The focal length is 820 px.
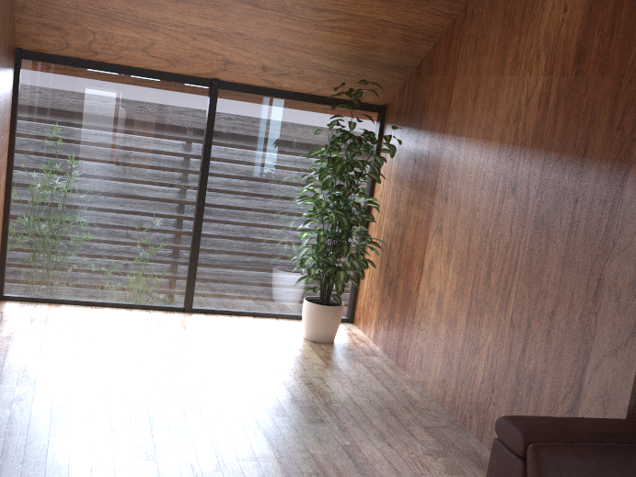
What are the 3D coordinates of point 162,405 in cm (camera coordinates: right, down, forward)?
(-73, 79, 383)

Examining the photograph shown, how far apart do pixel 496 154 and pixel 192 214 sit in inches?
86.9

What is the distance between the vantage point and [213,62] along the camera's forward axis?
5099 mm

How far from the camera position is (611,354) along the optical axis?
3.05m

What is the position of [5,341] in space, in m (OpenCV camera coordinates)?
(-1.68, 0.56, 4.42)

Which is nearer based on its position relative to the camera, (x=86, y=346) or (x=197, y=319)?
(x=86, y=346)

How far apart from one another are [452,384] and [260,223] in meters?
1.90

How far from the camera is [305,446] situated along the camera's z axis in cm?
360

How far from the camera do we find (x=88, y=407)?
369cm

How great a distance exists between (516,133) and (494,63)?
0.48m

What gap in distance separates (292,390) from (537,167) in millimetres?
1702

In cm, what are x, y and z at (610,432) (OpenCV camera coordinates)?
(97, 65, 268)

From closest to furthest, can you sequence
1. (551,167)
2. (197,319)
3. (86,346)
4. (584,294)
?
(584,294) < (551,167) < (86,346) < (197,319)

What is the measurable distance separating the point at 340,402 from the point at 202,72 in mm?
2297

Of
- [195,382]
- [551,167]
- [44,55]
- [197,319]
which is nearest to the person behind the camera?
[551,167]

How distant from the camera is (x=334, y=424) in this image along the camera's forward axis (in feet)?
12.8

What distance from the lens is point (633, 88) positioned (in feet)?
10.1

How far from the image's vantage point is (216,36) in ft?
15.9

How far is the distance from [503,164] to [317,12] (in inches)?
56.8

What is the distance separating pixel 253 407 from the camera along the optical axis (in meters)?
3.97

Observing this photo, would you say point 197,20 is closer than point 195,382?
No

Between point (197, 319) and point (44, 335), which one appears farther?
point (197, 319)

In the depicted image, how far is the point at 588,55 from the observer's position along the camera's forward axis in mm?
3391
